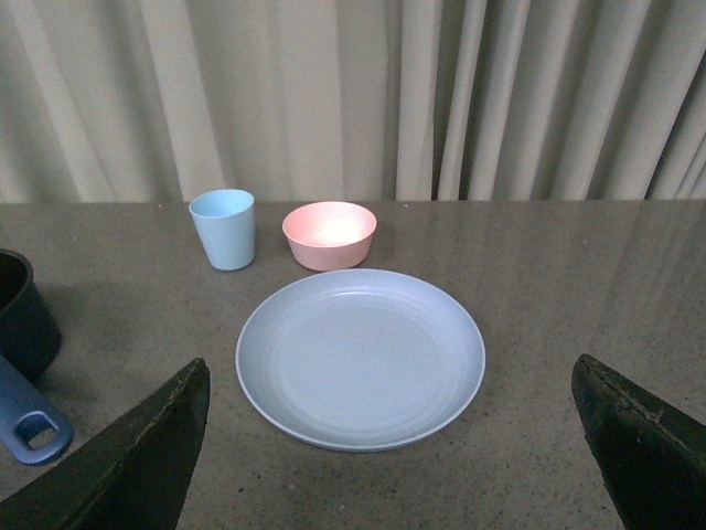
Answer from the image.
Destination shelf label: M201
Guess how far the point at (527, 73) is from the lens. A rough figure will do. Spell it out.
sixty-two centimetres

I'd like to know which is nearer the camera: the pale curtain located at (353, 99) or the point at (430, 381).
the point at (430, 381)

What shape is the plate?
The plate is round.

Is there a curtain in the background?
Yes, a curtain hangs behind the table.

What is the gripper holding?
Nothing

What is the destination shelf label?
The destination shelf label is M201.

